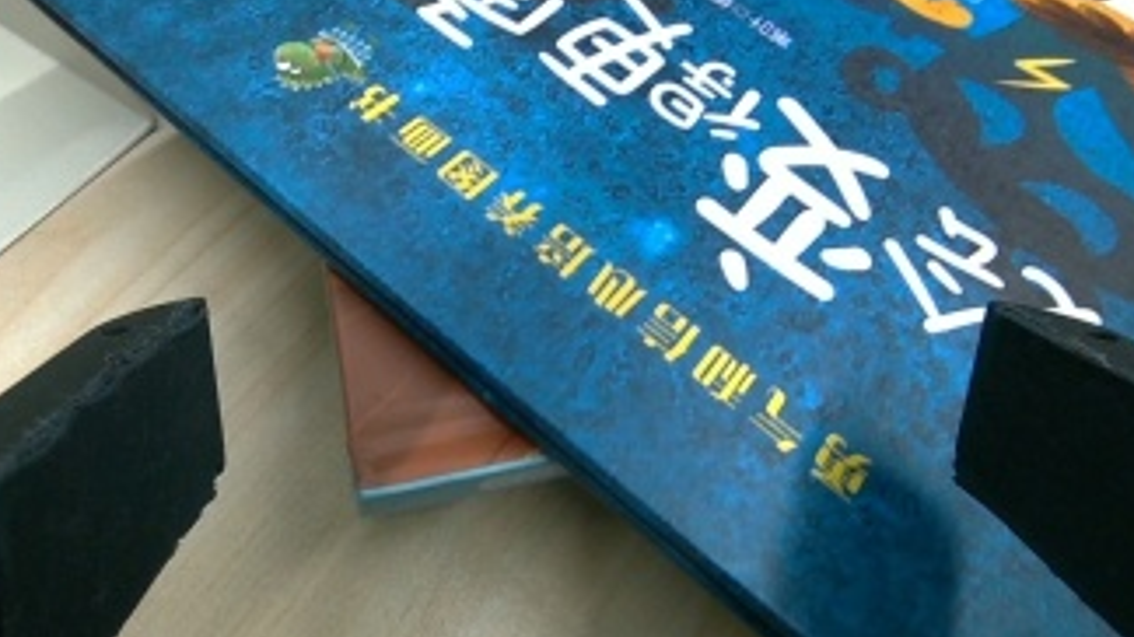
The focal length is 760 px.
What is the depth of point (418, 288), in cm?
9.6
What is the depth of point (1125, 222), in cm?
12.4
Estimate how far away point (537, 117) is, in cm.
11.5
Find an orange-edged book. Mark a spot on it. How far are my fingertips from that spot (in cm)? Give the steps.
Where the fingertips would meet: pixel (586, 323), depth ≈ 11.4 cm
Orange-edged book: pixel (418, 421), depth ≈ 10.2 cm
Forward = object depth − fingertip depth = 10.2 − 11.4 = -1.2 cm
Right of the fingertips ≈ -2.3 cm
Down from the fingertips ≈ 1.2 cm
Distance = √(forward² + right² + down²) = √((-1.2)² + (-2.3)² + 1.2²) = 2.9 cm
